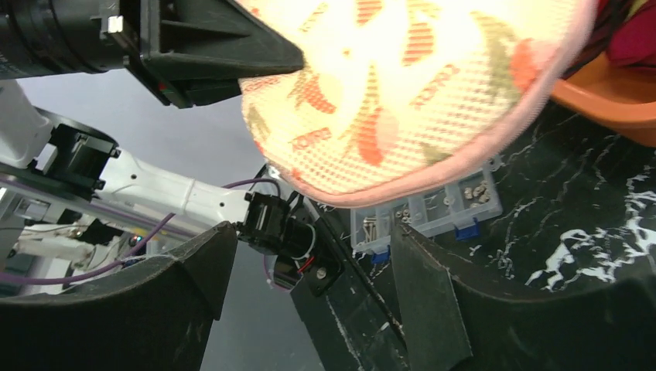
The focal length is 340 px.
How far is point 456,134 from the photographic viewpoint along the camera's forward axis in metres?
0.131

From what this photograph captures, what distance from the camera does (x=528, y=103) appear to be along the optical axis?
12.3cm

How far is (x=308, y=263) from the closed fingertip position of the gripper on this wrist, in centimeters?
43.3

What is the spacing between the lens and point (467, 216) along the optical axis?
37.8cm

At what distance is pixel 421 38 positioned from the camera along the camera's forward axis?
15.0 centimetres

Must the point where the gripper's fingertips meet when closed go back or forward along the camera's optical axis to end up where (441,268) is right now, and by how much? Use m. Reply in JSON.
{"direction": "back", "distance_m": 0.061}

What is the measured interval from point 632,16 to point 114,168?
61.0cm

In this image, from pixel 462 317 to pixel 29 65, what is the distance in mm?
265

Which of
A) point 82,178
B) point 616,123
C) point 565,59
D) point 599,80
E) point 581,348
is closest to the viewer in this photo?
point 581,348

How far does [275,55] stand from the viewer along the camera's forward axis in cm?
19.4

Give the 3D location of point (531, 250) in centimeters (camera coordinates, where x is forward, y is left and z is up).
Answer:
(34.8, -21.2, -6.4)

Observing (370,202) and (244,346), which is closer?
(370,202)

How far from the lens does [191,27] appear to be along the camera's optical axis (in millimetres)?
185

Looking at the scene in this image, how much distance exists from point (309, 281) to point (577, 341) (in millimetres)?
533

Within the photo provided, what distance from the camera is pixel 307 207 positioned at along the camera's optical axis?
2.125ft

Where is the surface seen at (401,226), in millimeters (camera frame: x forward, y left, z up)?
(133, -29, -15)

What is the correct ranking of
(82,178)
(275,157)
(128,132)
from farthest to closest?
(128,132) → (82,178) → (275,157)

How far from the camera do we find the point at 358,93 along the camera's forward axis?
16.4cm

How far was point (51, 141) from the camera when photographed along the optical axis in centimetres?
41.6

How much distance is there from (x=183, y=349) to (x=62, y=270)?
58.00 inches

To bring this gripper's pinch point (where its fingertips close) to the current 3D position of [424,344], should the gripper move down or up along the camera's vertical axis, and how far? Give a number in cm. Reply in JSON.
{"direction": "down", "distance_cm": 2.8}

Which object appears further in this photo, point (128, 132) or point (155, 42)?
point (128, 132)

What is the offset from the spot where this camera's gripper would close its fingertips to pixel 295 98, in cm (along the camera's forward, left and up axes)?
(3.0, 1.0, 6.6)

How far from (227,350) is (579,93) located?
662mm

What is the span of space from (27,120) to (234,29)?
307 mm

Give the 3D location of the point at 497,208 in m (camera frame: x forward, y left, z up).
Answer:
(0.379, -0.191, -0.022)

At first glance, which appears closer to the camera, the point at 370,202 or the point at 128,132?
the point at 370,202
